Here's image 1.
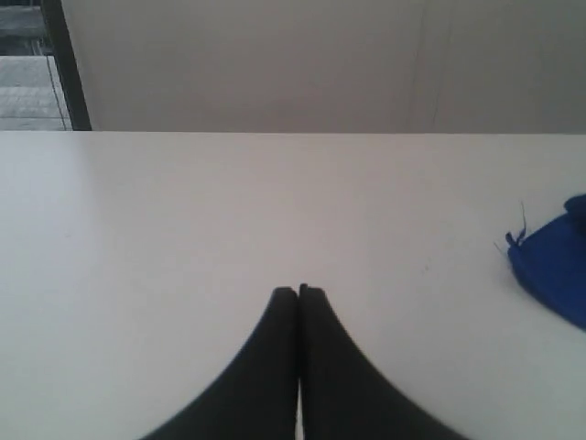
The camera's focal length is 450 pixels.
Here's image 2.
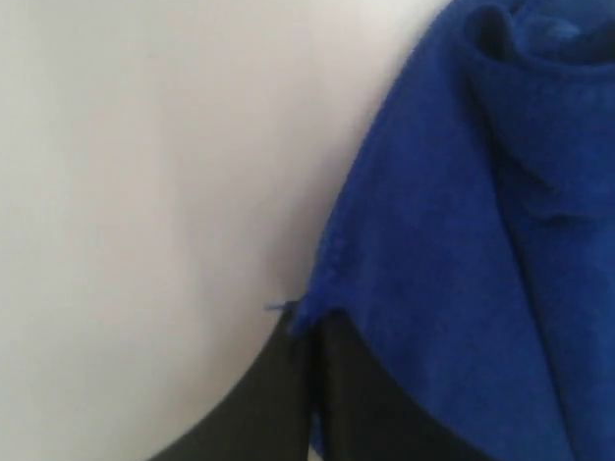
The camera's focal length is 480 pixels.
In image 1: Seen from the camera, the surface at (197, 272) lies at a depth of 42 cm.
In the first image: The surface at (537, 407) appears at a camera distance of 30 cm.
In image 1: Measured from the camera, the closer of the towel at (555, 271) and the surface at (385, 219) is the towel at (555, 271).
